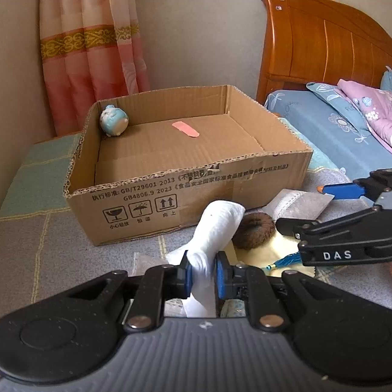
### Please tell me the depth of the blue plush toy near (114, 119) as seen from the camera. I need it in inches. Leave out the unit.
12.9

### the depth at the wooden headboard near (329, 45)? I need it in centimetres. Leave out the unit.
86.7

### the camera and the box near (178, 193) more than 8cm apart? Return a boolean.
true

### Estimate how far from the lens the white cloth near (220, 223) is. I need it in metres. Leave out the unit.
0.156

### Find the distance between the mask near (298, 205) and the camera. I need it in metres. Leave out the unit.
0.224

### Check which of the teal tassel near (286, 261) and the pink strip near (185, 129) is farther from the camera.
pink strip

